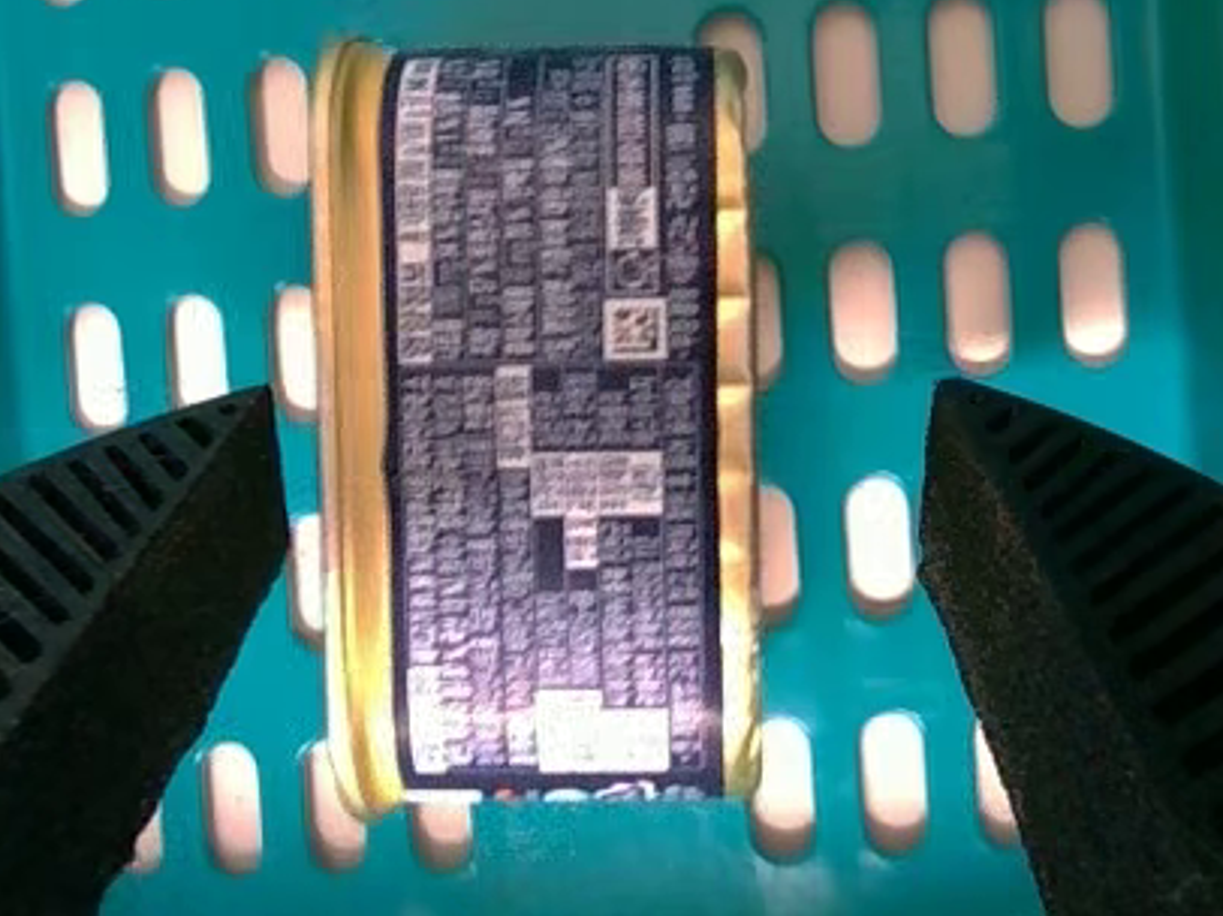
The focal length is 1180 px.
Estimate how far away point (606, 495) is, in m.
0.14
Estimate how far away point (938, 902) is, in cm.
19.0
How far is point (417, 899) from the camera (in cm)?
19.6
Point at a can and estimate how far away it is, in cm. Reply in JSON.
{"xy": [561, 429], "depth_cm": 13.7}
